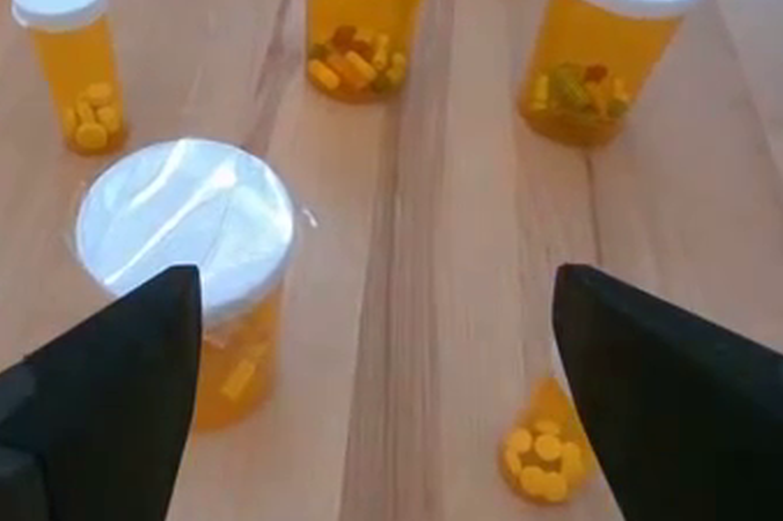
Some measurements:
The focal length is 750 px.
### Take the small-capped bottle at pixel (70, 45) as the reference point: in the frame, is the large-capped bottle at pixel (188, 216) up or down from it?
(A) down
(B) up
A

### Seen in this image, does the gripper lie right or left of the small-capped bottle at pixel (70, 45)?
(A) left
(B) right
B

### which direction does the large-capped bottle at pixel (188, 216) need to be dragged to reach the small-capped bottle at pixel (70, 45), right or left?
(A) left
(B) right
A

